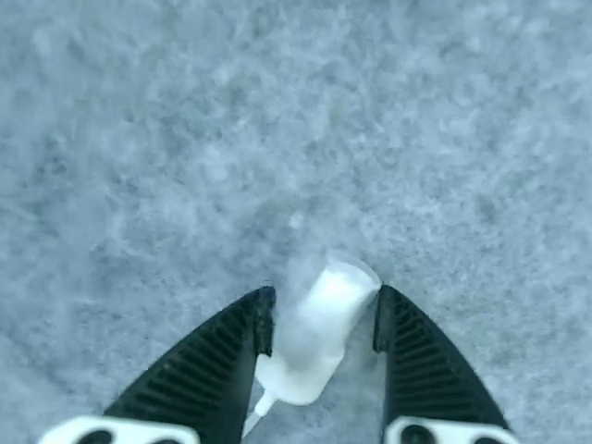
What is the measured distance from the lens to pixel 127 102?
10.3cm

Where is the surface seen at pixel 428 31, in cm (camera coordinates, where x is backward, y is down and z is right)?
(-9.7, -4.4, 2.8)

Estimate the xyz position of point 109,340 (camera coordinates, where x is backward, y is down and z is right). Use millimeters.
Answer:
(-133, 37, -63)

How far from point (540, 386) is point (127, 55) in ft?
0.520

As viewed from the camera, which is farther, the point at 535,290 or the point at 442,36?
the point at 535,290

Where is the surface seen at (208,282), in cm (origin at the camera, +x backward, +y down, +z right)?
(-12.4, 1.8, -2.9)

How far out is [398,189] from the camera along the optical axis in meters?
0.113

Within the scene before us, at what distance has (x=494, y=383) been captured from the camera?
0.139 metres

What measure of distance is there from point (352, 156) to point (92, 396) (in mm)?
119

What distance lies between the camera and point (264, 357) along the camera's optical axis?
125mm

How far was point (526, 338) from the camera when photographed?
132 mm

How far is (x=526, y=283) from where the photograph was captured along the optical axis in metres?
0.124

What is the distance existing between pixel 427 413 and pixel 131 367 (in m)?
0.099

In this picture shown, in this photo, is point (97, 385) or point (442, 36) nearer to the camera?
point (442, 36)

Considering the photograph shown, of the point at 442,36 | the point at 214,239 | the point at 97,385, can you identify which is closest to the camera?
the point at 442,36

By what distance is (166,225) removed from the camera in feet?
0.384

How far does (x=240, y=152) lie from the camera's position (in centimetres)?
10.8

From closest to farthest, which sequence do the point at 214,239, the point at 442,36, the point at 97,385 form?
1. the point at 442,36
2. the point at 214,239
3. the point at 97,385

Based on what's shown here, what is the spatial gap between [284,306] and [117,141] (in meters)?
0.066

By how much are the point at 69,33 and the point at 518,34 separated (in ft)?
0.342

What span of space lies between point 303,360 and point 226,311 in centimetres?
3.2

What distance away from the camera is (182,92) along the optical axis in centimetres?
10.2

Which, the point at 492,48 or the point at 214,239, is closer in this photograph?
the point at 492,48
